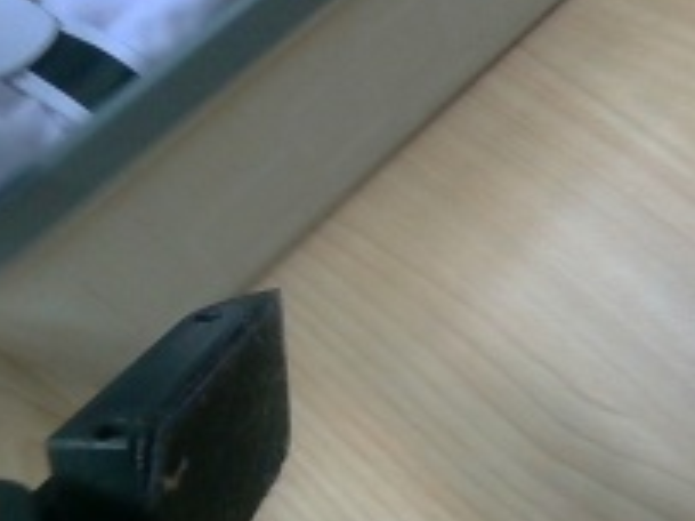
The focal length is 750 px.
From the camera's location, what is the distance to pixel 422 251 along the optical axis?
0.246 m

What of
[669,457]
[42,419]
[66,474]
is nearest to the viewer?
[66,474]

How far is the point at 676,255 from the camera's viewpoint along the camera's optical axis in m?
0.213

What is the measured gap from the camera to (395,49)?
0.239 metres

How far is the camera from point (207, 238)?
0.764 ft

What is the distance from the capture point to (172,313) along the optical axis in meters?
0.242

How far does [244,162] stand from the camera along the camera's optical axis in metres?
0.225

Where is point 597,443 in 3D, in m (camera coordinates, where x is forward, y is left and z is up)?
(0.192, -0.068, -0.050)

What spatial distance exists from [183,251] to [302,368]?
5.0 centimetres

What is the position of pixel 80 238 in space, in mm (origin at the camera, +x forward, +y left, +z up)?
(203, 65, 5)

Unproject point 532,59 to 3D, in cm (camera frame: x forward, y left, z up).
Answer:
(27.4, -6.9, 7.5)

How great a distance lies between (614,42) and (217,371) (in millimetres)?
234

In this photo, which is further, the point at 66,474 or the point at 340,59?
the point at 340,59

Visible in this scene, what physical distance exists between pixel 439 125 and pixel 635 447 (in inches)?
5.40

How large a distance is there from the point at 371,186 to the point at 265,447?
18.1 cm

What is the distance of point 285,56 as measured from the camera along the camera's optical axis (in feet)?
0.693

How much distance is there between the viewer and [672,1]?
0.876 ft

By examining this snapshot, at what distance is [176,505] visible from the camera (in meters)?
0.072

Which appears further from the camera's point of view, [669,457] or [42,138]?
[42,138]

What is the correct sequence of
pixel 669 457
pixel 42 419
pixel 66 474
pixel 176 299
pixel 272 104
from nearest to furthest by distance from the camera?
pixel 66 474 < pixel 669 457 < pixel 272 104 < pixel 176 299 < pixel 42 419

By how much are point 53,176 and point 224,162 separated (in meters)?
0.047

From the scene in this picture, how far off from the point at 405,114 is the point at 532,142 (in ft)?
0.147

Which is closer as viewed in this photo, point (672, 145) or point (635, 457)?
point (635, 457)
